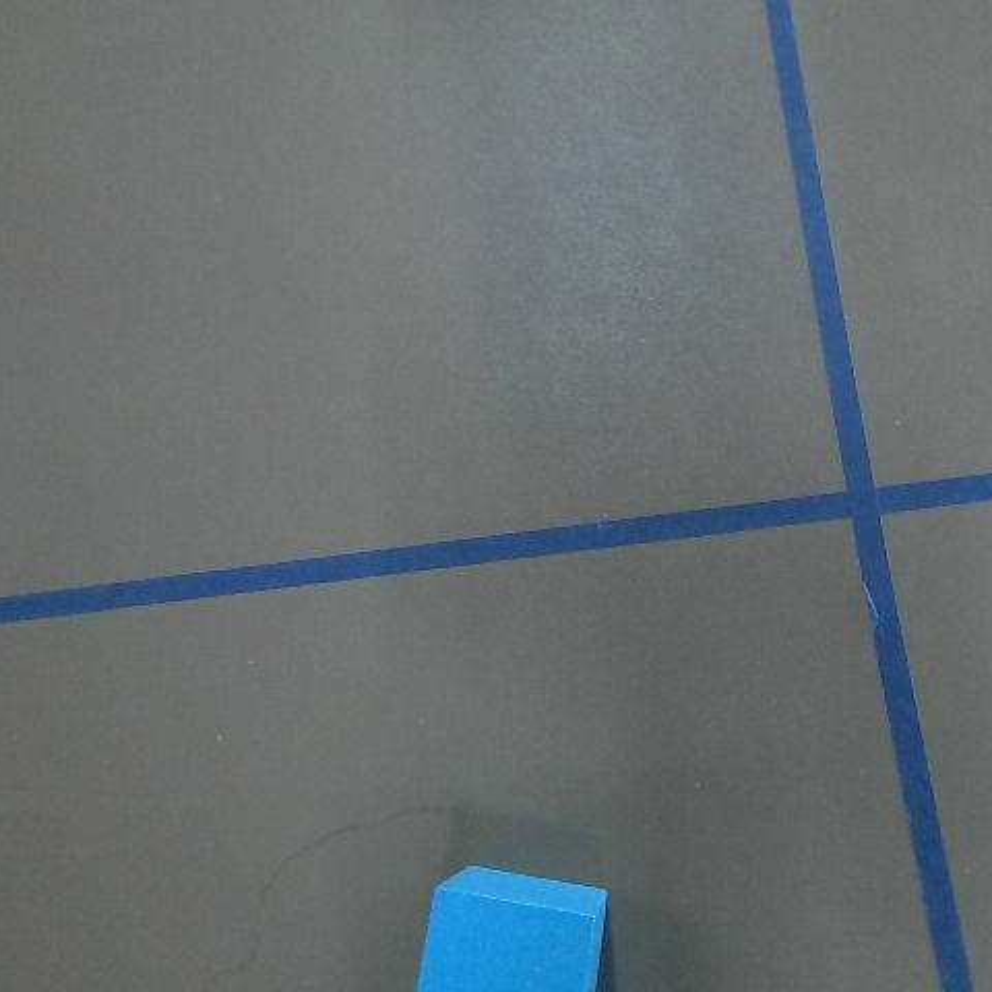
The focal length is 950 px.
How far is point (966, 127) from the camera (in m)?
0.363
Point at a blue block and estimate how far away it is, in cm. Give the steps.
Position in the image: (515, 937)
Edge pixels: (426, 928), (606, 928)
Size in the image = 606 - 426 = 180 px
Real size ~ 4.6 cm
Distance from the camera = focal length * real size / size in the image = 950 * 4.6 / 180 = 24.3 cm
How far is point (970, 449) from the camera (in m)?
0.329
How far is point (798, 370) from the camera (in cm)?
34.1
